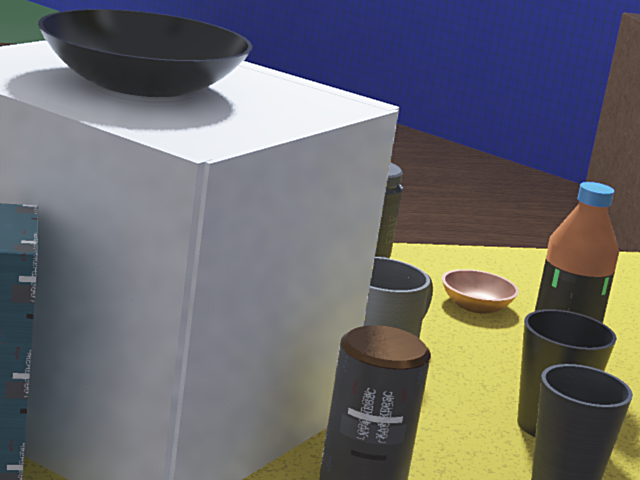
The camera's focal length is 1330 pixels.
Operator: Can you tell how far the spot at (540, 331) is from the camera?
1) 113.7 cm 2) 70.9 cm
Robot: 1) 113.7 cm
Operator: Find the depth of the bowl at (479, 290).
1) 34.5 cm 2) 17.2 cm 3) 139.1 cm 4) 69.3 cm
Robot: 3) 139.1 cm
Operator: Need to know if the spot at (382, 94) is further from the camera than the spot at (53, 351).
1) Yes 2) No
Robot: 1) Yes
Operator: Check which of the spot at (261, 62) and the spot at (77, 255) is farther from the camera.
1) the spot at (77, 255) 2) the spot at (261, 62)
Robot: 2) the spot at (261, 62)
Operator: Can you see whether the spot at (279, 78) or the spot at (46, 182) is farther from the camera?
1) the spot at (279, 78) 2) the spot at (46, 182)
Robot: 1) the spot at (279, 78)
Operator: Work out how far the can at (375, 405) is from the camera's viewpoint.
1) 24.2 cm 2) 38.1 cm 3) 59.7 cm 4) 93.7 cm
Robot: 4) 93.7 cm
